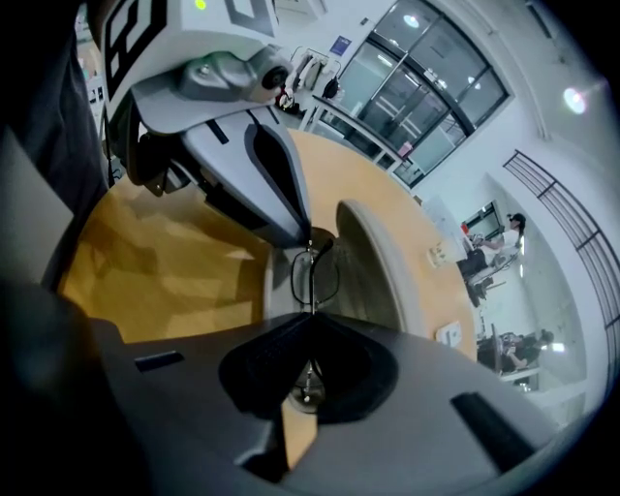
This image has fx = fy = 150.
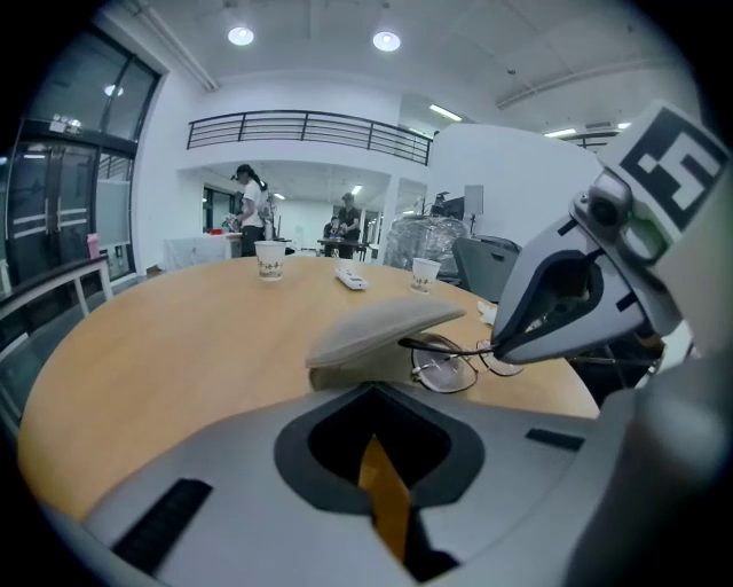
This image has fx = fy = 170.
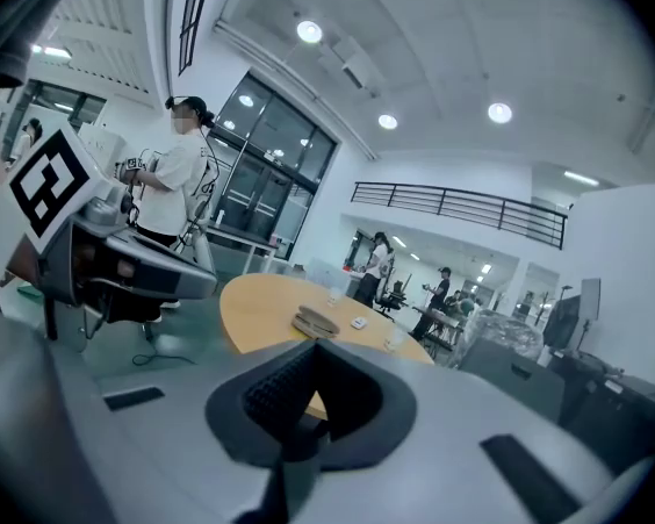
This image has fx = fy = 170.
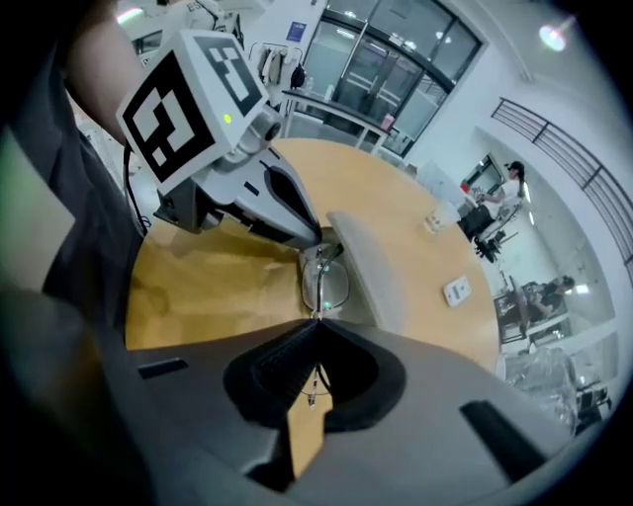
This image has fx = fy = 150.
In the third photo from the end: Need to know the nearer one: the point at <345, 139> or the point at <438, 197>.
The point at <438, 197>

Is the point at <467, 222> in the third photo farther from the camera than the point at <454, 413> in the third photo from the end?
Yes

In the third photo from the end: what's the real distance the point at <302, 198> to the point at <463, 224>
5.134 m

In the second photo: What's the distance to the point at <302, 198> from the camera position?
4.738 m

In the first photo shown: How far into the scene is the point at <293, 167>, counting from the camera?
0.110 m

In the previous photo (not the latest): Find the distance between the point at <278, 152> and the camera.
4.306 m

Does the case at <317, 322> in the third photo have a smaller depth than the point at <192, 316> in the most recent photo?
No

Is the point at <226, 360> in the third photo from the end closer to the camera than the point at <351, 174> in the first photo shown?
Yes

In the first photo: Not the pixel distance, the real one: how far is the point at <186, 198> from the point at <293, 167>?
0.129 m

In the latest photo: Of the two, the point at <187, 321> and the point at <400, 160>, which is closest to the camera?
The point at <187, 321>

